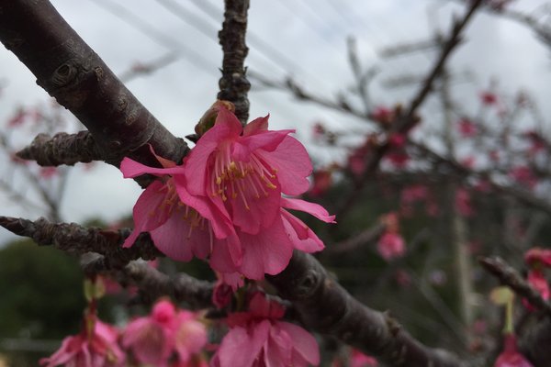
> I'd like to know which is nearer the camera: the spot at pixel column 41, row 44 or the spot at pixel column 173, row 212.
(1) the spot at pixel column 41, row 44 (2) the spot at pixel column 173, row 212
(1)
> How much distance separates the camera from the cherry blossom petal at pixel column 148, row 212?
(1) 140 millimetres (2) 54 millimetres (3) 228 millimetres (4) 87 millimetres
(1)
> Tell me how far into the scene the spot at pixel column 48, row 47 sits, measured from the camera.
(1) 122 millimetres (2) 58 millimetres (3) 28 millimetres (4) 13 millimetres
(1)
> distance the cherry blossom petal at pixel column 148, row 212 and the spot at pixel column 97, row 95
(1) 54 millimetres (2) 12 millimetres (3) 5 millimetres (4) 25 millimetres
(4)
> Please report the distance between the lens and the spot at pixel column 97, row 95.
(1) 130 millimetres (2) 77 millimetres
(1)
